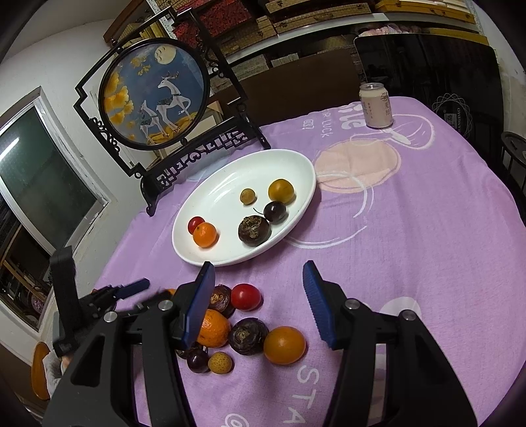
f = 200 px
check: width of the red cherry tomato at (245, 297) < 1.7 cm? nope
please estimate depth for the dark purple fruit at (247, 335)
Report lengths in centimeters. 17.0 cm
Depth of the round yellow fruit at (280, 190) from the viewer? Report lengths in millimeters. 279 mm
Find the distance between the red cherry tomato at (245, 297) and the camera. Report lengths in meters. 0.197 m
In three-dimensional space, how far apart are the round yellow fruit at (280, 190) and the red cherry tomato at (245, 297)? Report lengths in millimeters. 150 mm
